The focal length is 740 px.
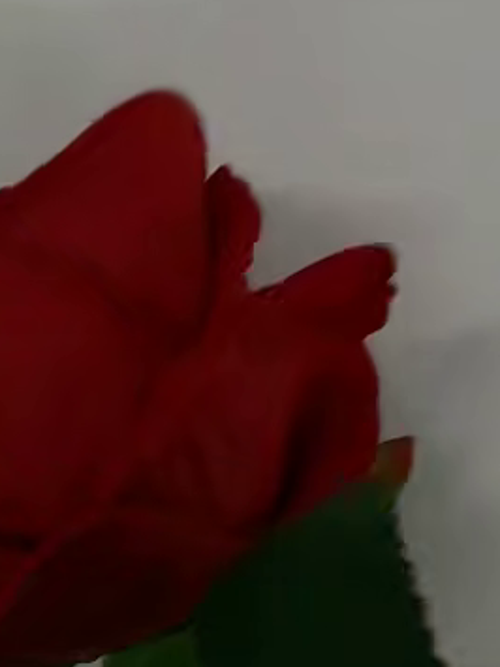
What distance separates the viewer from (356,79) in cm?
12.2

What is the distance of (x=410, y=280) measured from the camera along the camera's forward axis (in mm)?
123

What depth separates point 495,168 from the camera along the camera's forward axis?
12.0 centimetres

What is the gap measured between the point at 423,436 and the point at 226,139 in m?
0.060

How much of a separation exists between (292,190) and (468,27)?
3.9cm

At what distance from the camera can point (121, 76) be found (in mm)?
126

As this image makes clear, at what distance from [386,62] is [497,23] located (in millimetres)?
19

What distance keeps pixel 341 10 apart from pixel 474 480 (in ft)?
0.268

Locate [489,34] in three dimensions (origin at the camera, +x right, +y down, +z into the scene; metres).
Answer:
(0.039, -0.048, 0.118)

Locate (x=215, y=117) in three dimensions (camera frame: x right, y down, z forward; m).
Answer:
(-0.006, -0.036, 0.125)

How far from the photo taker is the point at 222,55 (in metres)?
0.124

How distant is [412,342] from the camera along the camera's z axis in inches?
4.90

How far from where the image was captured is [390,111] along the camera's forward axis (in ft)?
0.398

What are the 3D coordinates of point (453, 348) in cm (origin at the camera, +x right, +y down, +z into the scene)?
(3.5, 0.3, 12.4)

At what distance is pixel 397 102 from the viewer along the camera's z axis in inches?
4.77

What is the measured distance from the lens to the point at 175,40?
4.91 inches
